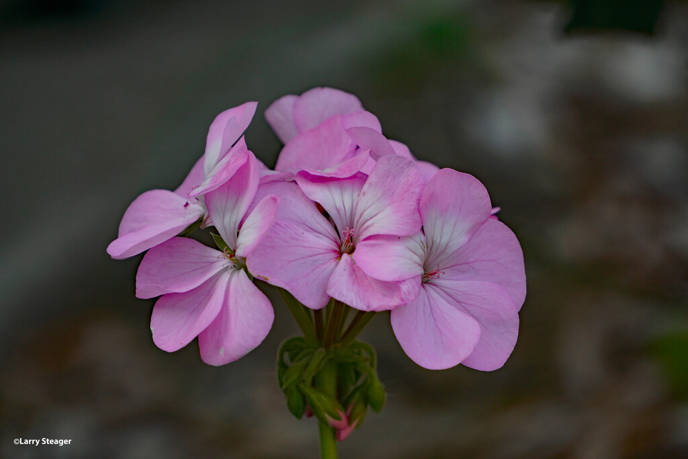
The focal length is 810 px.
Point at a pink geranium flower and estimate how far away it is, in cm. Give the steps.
Location: (212, 277)
Edge pixels: (183, 345), (252, 153)
Span in pixels = √((252 − 183)² + (345 − 153)²) = 204 px
Physical span ≈ 4.0 cm
Distance = focal length × physical span ÷ span in pixels = 810 × 4.0 ÷ 204 = 15.9 cm
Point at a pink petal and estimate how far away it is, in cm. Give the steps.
Location: (295, 246)
Edge pixels: (285, 181), (307, 306)
Span in pixels = √((307 − 285)² + (306 − 181)²) = 127 px
Physical span ≈ 2.4 cm
Distance = focal length × physical span ÷ span in pixels = 810 × 2.4 ÷ 127 = 15.3 cm
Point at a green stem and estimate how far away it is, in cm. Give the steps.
Location: (301, 318)
Edge pixels: (283, 288), (317, 347)
Span in pixels = √((317 − 283)² + (347 − 288)²) = 68 px
Physical span ≈ 1.5 cm
Distance = focal length × physical span ÷ span in pixels = 810 × 1.5 ÷ 68 = 17.9 cm
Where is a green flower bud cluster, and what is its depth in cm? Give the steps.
Location: (347, 382)
Edge pixels: (277, 363), (384, 400)
Span in pixels = √((384 − 277)² + (400 − 363)²) = 113 px
Physical span ≈ 2.5 cm
Distance = focal length × physical span ÷ span in pixels = 810 × 2.5 ÷ 113 = 17.9 cm
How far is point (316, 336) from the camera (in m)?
0.177
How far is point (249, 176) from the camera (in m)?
0.158
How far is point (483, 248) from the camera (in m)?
0.171
